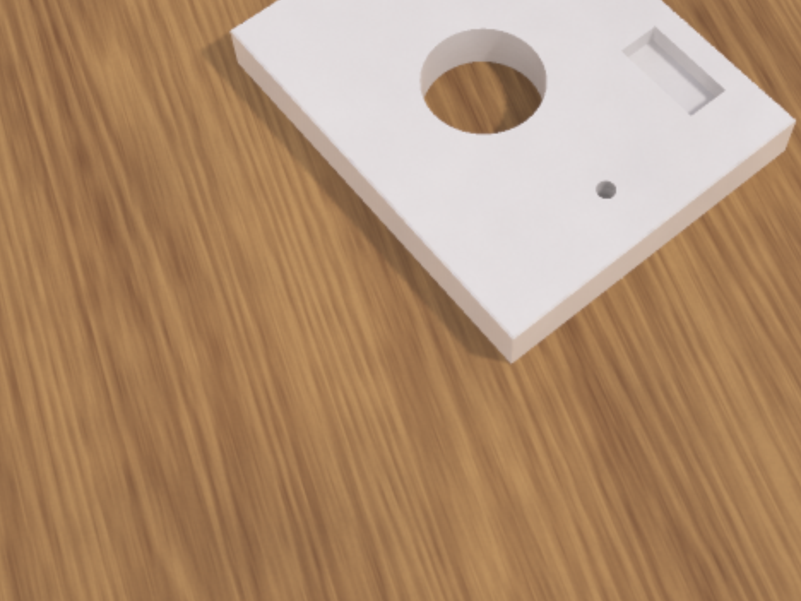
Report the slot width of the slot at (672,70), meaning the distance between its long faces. 1.1 cm
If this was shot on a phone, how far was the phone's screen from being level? 25°
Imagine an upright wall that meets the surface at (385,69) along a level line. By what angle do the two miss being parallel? 90°
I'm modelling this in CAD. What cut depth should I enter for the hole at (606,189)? 0.6 cm
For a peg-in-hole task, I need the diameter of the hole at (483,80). 3.0 cm
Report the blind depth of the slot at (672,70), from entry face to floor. 0.6 cm
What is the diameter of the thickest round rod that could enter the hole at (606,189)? 0.5 cm
